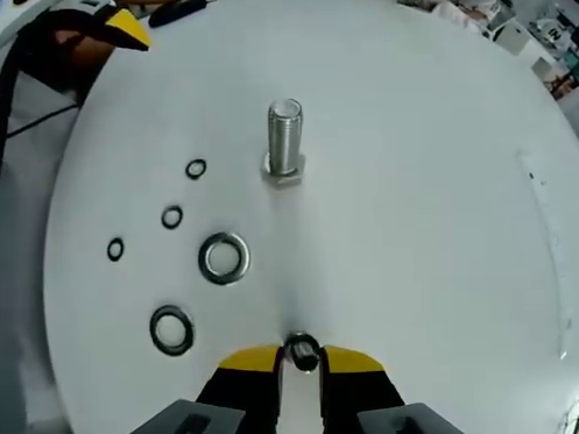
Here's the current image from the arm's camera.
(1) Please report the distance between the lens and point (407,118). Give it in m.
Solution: About 0.215 meters.
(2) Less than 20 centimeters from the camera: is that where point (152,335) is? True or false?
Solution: True.
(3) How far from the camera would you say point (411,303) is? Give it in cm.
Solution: About 15.3 centimeters.
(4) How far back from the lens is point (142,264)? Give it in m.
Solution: About 0.155 meters.
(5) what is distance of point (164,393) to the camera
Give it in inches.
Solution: About 4.8 inches.
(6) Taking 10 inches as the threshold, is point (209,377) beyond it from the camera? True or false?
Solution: False.
